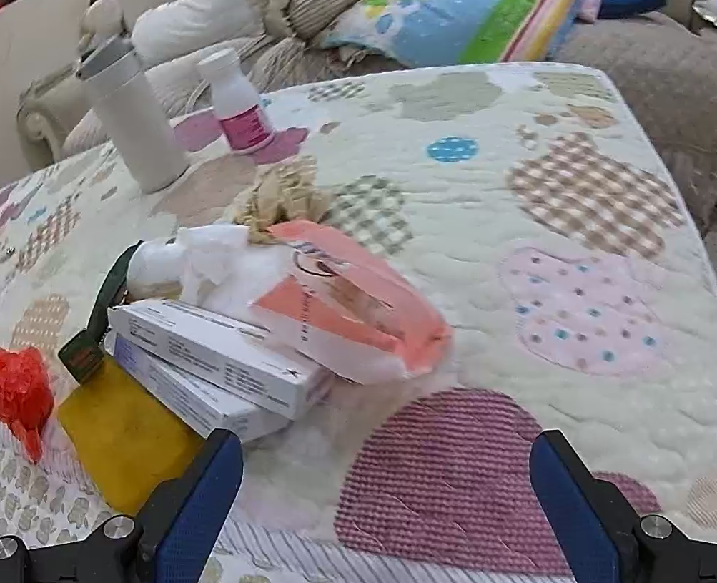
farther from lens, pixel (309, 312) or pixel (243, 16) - pixel (243, 16)
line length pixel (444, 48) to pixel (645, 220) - 74 centimetres
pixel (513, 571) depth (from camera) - 14 centimetres
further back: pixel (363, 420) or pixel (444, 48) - pixel (444, 48)
